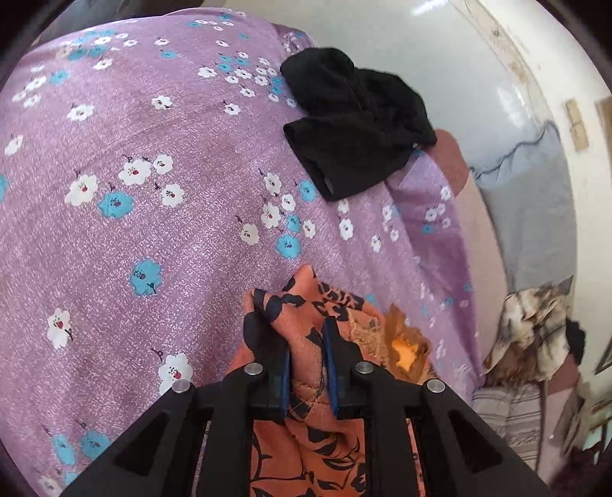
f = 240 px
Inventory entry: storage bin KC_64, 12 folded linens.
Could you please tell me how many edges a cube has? A cube has 12 edges.
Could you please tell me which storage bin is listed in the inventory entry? The storage bin listed is KC_64.
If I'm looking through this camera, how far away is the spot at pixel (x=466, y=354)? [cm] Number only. 51.7
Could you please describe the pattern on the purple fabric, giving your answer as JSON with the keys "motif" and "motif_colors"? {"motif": "flowers", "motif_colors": ["white", "blue"]}
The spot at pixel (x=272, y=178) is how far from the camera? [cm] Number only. 21.5
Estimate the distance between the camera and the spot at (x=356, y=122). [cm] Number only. 25.5
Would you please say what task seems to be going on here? The gripper seems to be picking up or handling a piece of orange patterned cloth, perhaps to tidy or fold it.
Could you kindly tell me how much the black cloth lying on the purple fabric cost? I'm afraid the photo doesn't show what the black cloth cost, so I can't tell.
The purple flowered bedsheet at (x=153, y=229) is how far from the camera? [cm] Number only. 12.4
